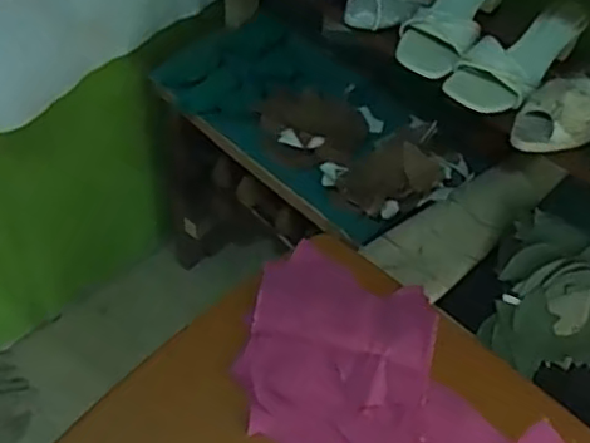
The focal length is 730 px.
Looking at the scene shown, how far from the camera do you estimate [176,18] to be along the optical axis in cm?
130.4

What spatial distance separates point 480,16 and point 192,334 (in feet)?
1.92

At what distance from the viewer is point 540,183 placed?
45.01 inches

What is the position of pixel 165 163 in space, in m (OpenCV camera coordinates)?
(-0.270, -0.119, 1.502)

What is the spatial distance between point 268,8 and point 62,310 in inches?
31.31

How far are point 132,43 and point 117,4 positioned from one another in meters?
0.10

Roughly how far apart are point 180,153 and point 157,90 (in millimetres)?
288

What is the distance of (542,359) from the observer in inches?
38.90

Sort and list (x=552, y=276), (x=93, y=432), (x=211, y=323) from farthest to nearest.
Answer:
1. (x=552, y=276)
2. (x=211, y=323)
3. (x=93, y=432)

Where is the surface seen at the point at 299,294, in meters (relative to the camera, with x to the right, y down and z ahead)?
(0.004, 0.088, 0.885)

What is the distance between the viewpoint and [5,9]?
101.6 centimetres

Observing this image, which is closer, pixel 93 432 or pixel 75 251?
pixel 93 432

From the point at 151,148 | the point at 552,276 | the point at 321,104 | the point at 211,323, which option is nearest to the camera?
the point at 211,323

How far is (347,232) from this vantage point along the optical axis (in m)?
1.12

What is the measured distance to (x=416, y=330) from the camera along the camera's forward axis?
868 millimetres

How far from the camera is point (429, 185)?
109.8 centimetres

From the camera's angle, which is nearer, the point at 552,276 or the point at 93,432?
the point at 93,432

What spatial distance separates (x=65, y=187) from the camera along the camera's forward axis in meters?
1.37

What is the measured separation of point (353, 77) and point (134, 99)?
0.40 meters

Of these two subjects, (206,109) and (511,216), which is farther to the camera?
(206,109)

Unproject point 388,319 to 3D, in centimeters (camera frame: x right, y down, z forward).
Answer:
(11.0, 11.7, 87.6)

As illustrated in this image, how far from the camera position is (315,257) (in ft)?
3.00

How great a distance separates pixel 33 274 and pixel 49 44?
21.66 inches
